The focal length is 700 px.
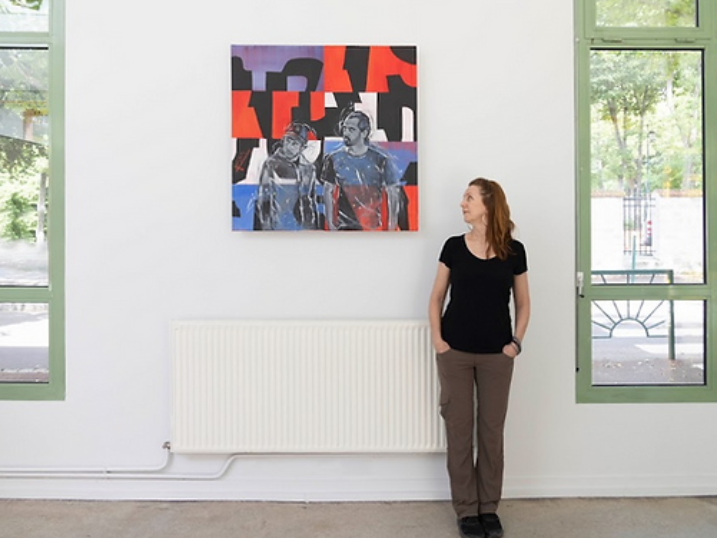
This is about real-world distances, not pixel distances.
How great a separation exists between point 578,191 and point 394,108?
1020 millimetres

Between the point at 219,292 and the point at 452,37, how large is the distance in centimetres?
172

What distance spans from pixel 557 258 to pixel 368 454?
1.36 m

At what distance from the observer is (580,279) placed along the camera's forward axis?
354 cm

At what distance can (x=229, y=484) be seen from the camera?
3481mm

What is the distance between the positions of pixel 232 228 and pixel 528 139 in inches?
60.4

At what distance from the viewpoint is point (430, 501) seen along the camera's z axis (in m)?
3.49

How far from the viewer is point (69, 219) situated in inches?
136

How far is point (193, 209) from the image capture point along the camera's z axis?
3.47 metres

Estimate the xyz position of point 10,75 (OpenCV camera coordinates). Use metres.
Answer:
(-1.75, -0.97, 3.50)

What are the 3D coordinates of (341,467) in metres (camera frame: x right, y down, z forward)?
(-0.09, 0.99, 3.49)

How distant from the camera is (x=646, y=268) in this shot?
3.61m

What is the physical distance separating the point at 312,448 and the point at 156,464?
792 millimetres

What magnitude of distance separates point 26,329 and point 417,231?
6.64 feet

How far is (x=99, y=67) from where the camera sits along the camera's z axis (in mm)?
3448

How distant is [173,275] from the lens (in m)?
3.47

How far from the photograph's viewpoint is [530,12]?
3505 mm

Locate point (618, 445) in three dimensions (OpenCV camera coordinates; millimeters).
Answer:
(1315, 892, 3563)
